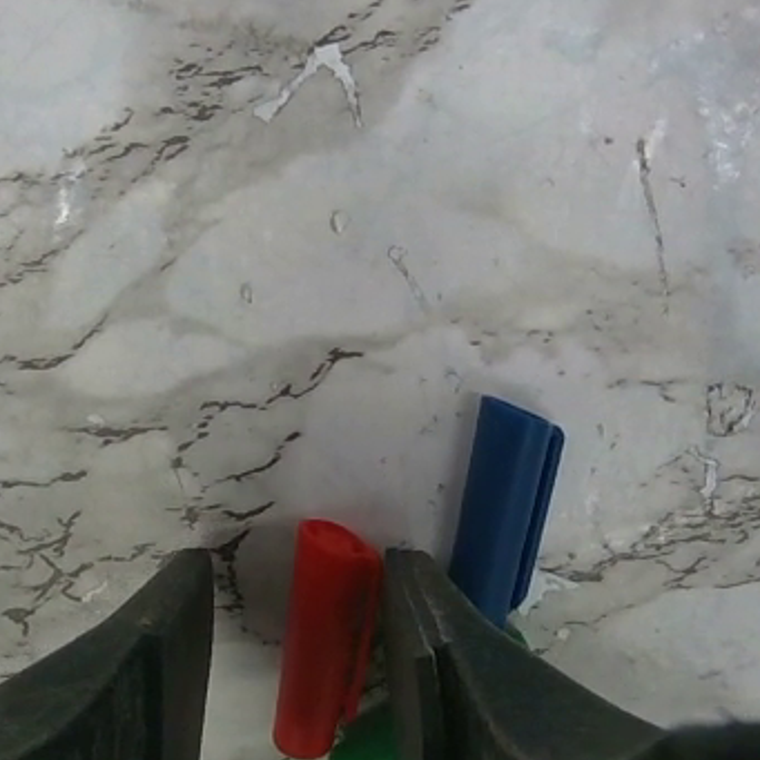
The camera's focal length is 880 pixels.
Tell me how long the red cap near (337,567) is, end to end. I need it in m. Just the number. 0.042
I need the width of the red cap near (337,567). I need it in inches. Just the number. 0.6
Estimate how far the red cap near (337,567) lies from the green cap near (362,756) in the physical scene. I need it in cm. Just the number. 3.6
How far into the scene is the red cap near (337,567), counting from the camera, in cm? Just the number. 14.4
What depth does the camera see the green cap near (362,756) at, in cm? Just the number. 15.3
